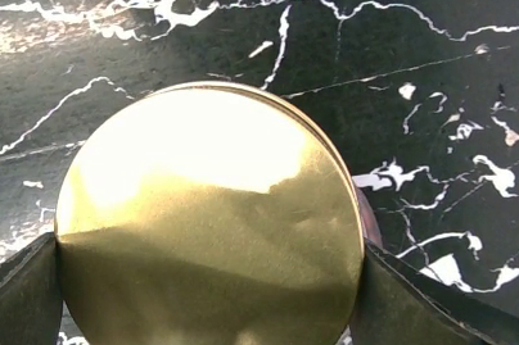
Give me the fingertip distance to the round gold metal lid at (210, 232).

approx. 2.6 cm

